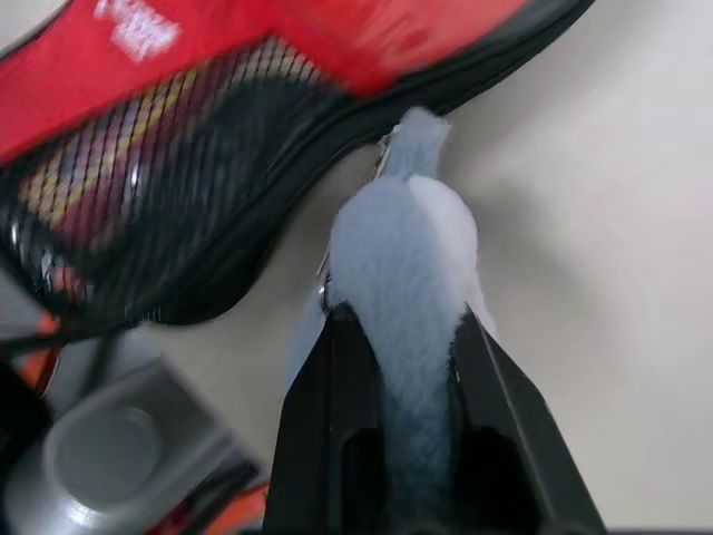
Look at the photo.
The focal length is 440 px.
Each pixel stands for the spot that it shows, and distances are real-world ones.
1. Can you estimate how far point x=119, y=469 is from point x=139, y=518? A rough figure will do.
The distance of point x=139, y=518 from point x=119, y=469 is about 3 centimeters.
2. Which is farther from the spot the photo was taken from, point x=119, y=469 or point x=466, y=375?
Out of point x=119, y=469 and point x=466, y=375, the one further from the camera is point x=119, y=469.
3. Estimate depth: point x=347, y=366. A rough figure will do.
The estimated depth of point x=347, y=366 from the camera is 6 centimeters.
